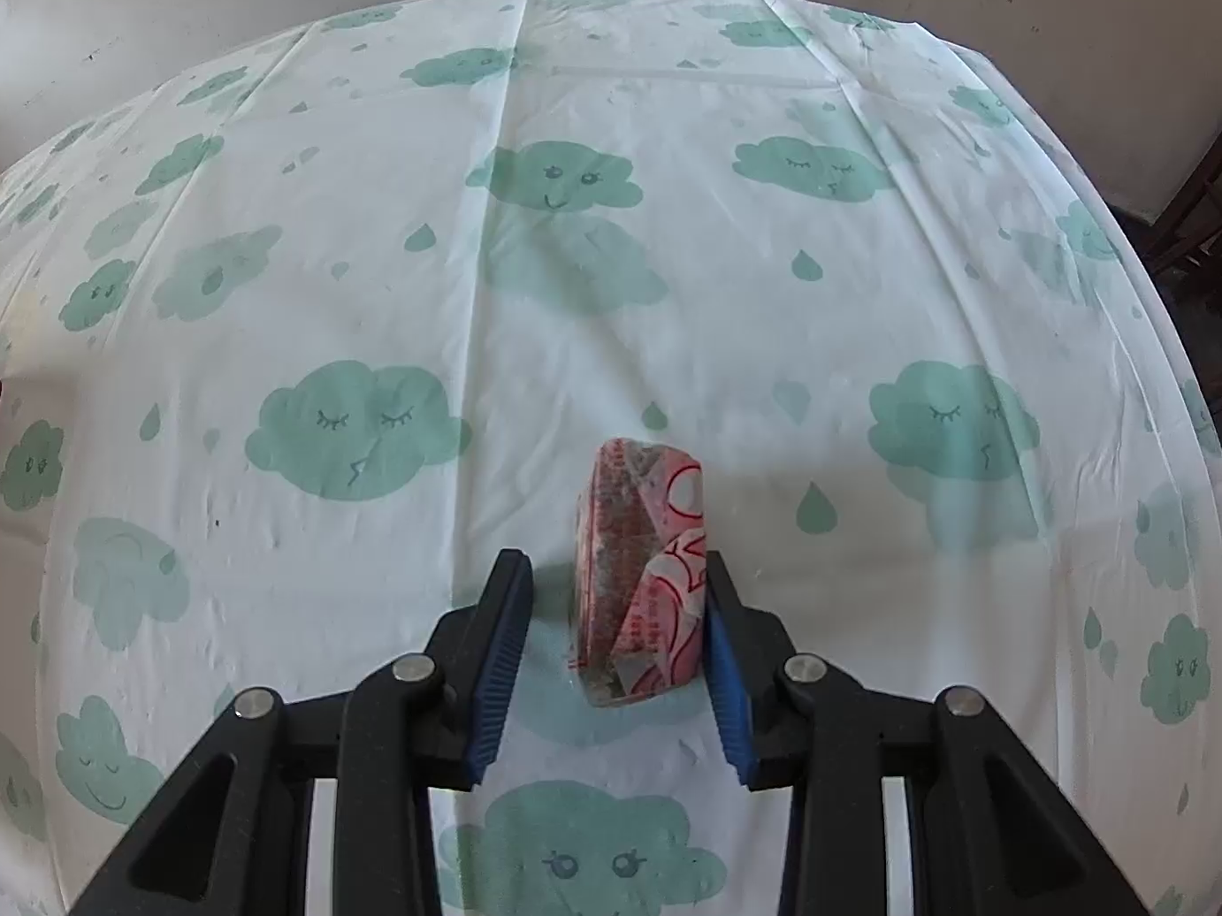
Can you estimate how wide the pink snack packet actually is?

2.4 cm

